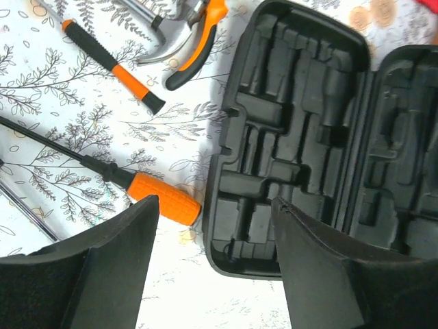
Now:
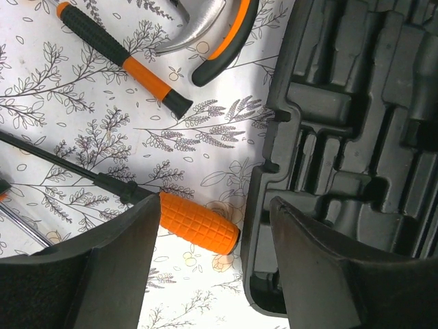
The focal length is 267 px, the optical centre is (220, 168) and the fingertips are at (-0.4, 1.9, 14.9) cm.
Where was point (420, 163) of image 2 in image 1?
[331, 155]
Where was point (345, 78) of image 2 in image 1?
[276, 90]
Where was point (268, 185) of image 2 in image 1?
[223, 166]
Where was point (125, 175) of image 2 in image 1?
[107, 159]
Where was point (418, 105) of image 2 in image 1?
[327, 116]
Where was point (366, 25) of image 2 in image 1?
[288, 56]
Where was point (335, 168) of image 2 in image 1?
[272, 157]
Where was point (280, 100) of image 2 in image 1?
[231, 101]
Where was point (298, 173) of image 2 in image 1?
[246, 158]
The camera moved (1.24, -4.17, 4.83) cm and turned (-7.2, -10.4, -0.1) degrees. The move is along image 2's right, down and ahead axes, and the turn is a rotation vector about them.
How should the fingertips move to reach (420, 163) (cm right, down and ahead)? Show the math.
Same point in image 1: (331, 155)
Lens distortion: small
With the camera's turn undone = (331, 155) rotated by (7.2, 10.4, 0.1) degrees = (396, 118)
Disparity in y = 118 - 163 = -45 px
Pixels from centre = 118 - 168 = -50 px
Depth = (focal length * move down - pixels from centre * move ahead) / disparity = (267 * (-4.17) - (-50) * 4.83) / (-45) = (-1113.39 - (-241.5)) / (-45) = -871.89 / (-45) = 19.4 cm
Right of the camera: about 14.8 cm
Down from the camera: about -0.3 cm
Offset = (right, down, depth) - fingertips = (14.8, -0.3, 19.4) - (-0.4, 1.9, 14.9) = (15.2, -2.2, 4.5) cm
Between the fingers? no
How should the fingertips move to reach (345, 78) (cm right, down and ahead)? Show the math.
Same point in image 1: (276, 90)
Lens distortion: small
With the camera's turn undone = (276, 90) rotated by (7.2, 10.4, 0.1) degrees = (334, 46)
Disparity in y = 46 - 78 = -32 px
Pixels from centre = 46 - 168 = -122 px
Depth = (focal length * move down - pixels from centre * move ahead) / disparity = (267 * (-4.17) - (-122) * 4.83) / (-32) = (-1113.39 - (-589.26)) / (-32) = -524.13 / (-32) = 16.4 cm
Right of the camera = (x - centre x) * depth / focal length = (345 - 220) * 16.4 / 267 = 7.7 cm
Down from the camera = (y - centre y) * depth / focal length = (78 - 168) * 16.4 / 267 = -5.5 cm
Offset = (right, down, depth) - fingertips = (7.7, -5.5, 16.4) - (-0.4, 1.9, 14.9) = (8.1, -7.4, 1.5) cm
Between the fingers? no
